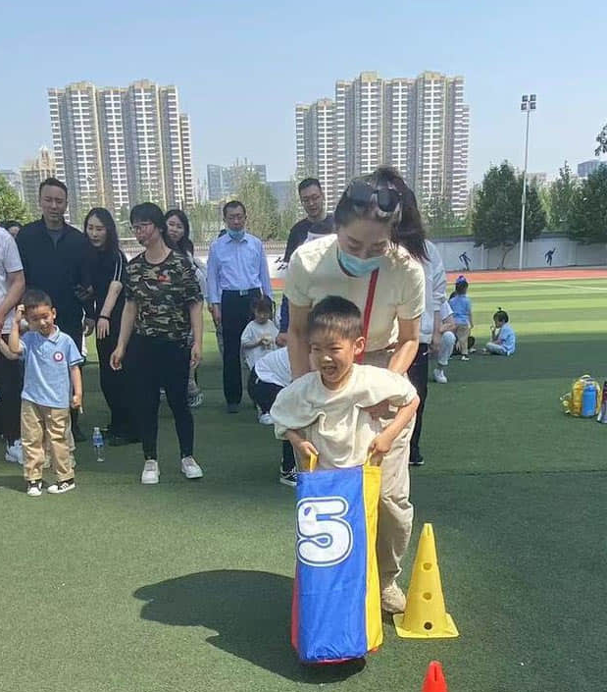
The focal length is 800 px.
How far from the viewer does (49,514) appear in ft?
17.8

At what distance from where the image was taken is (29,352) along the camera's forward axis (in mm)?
5982

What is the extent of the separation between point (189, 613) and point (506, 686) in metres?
1.57

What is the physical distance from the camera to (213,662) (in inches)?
133

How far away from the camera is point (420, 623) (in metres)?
3.67

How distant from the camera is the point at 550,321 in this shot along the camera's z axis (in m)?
19.0

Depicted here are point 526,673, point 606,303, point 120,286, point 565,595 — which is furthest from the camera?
point 606,303

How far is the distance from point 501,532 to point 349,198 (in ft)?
8.83

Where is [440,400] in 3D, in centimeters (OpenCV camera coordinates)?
(164, 67, 953)

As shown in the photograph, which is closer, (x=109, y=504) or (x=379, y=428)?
(x=379, y=428)

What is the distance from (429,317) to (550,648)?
304 cm

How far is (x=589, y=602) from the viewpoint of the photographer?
13.0 ft

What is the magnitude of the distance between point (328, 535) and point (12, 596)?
1.99 m

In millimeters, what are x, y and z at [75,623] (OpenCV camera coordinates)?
(-1117, 1353, 3756)

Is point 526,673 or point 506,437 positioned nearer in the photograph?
point 526,673

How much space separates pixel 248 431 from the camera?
26.2 ft

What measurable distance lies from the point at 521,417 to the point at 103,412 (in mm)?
4647

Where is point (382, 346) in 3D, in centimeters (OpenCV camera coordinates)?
(37, 1, 374)

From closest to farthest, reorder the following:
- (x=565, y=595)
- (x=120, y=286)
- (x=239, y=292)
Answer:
(x=565, y=595), (x=120, y=286), (x=239, y=292)

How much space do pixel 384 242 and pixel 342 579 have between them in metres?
1.40

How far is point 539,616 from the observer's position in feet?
12.5

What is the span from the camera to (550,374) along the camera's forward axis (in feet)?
37.4

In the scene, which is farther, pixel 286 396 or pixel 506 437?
pixel 506 437
